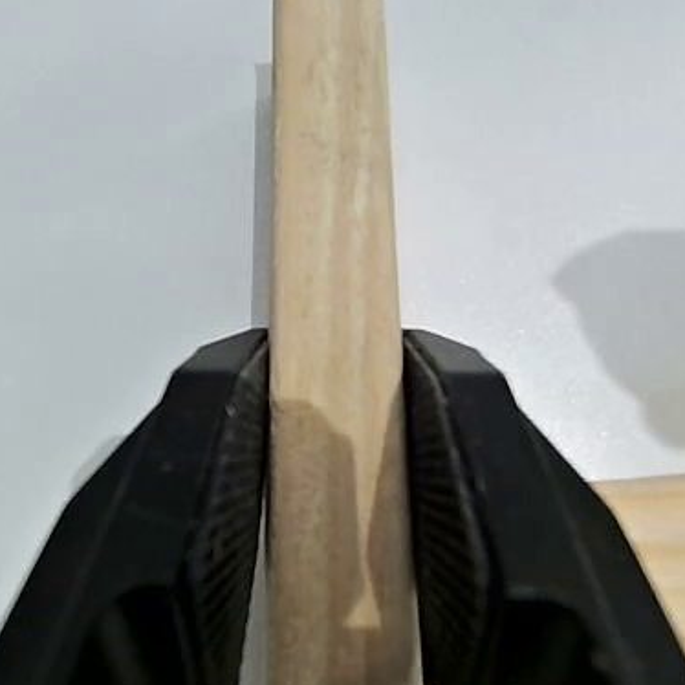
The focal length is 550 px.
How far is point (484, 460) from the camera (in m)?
0.061
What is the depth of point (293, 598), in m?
0.074
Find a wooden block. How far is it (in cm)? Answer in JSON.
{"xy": [345, 652], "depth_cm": 7.2}
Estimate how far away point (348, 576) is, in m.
0.075
